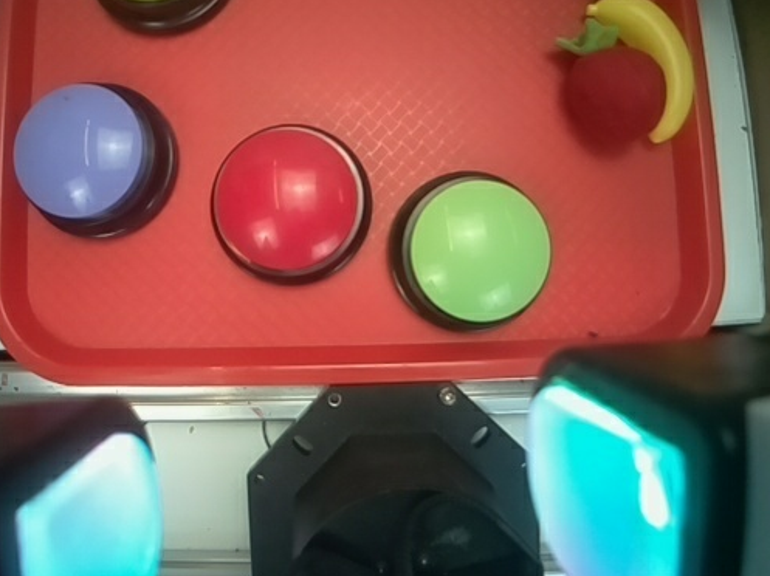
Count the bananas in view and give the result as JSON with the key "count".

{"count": 1}

To grasp the green button at (474,251), what opening width is needed?

76 millimeters

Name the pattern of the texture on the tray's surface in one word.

Crosshatch

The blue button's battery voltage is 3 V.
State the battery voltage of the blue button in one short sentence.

The blue button's battery voltage is 3 V.

Tell me the width of the red button at (288,198) in the real world.

78 millimeters

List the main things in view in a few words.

Tray, dome buttons, toy banana, red toy fruit, gripper

